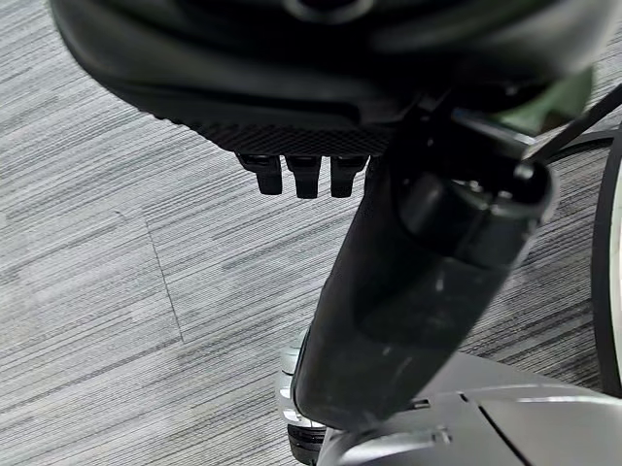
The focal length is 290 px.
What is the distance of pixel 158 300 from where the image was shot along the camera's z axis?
0.61 meters

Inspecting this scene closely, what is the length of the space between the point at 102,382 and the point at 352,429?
0.69m

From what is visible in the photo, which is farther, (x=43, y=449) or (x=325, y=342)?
(x=43, y=449)

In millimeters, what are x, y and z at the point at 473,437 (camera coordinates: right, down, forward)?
(62, 81, 125)

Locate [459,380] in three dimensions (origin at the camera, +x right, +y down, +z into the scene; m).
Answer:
(0.070, 0.071, 0.155)

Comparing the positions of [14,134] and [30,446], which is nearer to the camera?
[30,446]

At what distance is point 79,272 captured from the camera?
24.94 inches

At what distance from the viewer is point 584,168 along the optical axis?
0.62m

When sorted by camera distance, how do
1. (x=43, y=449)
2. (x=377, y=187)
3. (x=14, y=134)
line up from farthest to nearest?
1. (x=14, y=134)
2. (x=43, y=449)
3. (x=377, y=187)

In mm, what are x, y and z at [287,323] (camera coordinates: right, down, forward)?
(-78, 158, 589)

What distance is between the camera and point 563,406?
0.14 m

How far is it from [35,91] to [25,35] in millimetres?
214

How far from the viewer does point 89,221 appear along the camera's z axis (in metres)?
0.66

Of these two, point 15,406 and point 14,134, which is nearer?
point 15,406

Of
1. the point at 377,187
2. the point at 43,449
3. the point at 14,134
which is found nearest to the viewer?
the point at 377,187

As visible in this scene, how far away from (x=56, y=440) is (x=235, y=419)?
0.36 metres

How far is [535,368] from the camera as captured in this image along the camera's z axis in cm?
54.6

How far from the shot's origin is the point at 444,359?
0.07 m

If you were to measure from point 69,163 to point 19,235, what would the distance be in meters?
0.19

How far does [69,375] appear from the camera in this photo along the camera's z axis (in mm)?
588

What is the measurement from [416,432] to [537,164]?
11.9cm

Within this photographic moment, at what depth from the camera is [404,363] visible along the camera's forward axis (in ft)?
0.24

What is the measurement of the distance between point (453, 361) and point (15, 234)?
0.92 m
